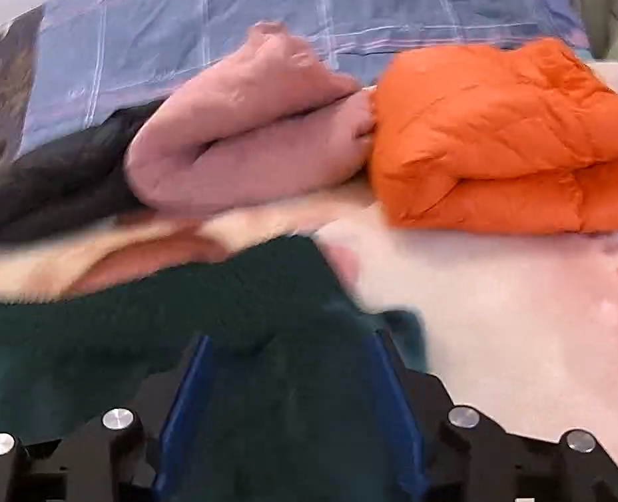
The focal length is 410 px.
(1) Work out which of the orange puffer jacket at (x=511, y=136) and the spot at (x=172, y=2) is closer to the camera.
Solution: orange puffer jacket at (x=511, y=136)
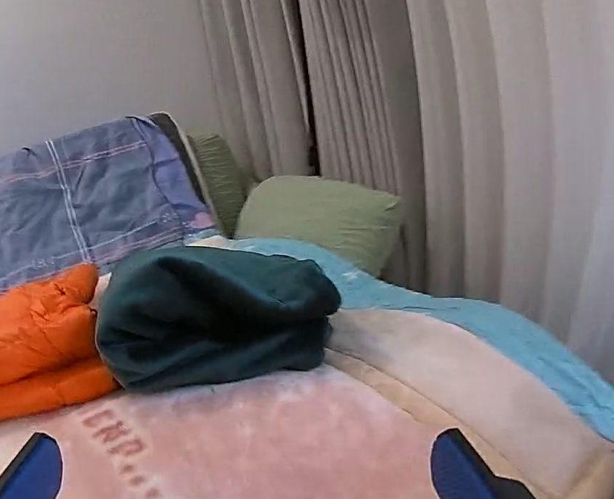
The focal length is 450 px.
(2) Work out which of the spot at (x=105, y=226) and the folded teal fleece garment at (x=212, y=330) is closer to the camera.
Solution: folded teal fleece garment at (x=212, y=330)
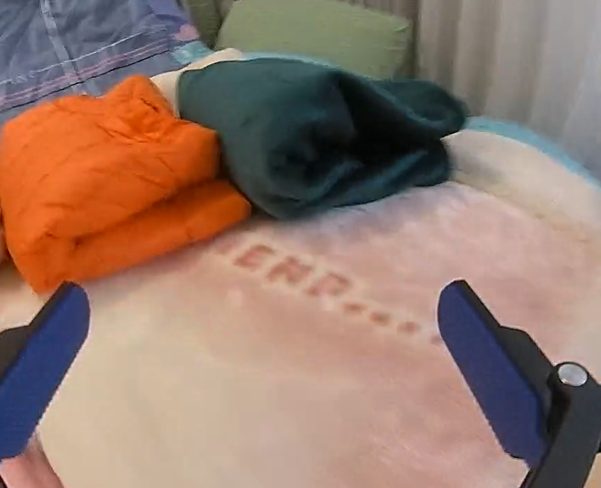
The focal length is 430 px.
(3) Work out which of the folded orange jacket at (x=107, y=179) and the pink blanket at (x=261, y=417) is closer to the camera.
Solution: pink blanket
